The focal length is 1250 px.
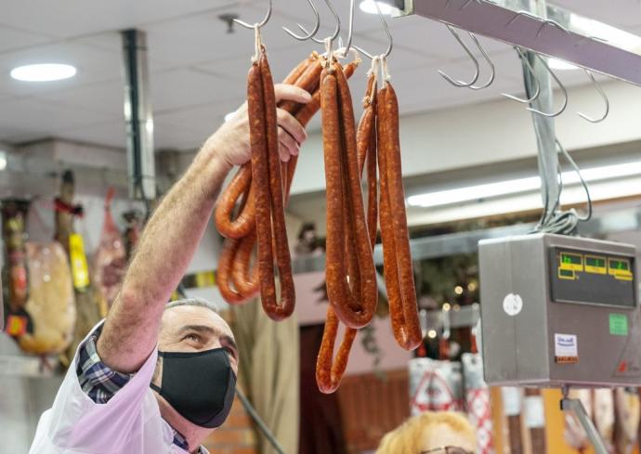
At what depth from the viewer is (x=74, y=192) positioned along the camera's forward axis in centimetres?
643

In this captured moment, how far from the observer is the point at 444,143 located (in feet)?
20.8

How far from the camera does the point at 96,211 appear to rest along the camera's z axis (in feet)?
21.5

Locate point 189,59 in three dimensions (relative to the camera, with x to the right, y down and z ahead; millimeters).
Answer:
(-548, -697, 5203)

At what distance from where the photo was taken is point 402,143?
6449 mm

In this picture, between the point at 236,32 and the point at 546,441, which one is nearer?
the point at 236,32

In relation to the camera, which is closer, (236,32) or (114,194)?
(236,32)

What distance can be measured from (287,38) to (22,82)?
4.05 feet

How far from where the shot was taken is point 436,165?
6355 millimetres

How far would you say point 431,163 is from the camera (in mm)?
6367

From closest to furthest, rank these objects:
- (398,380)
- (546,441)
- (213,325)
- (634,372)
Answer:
(213,325) → (634,372) → (546,441) → (398,380)

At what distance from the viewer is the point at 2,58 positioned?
5.04m

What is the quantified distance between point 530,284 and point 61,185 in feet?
9.86

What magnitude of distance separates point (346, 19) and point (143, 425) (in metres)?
2.68

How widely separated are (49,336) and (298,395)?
2012mm

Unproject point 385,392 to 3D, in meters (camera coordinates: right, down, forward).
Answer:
(0.40, 1.02, 7.71)

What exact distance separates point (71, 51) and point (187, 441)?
9.00 feet

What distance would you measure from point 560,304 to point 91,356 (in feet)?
4.79

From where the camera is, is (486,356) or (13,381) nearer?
(486,356)

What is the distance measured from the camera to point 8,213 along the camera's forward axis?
5637mm

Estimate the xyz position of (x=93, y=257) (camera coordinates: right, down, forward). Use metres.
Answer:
(-1.11, 0.15, 6.10)

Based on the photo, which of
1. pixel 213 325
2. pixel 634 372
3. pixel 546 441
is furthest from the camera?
pixel 546 441

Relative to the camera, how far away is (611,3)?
461cm
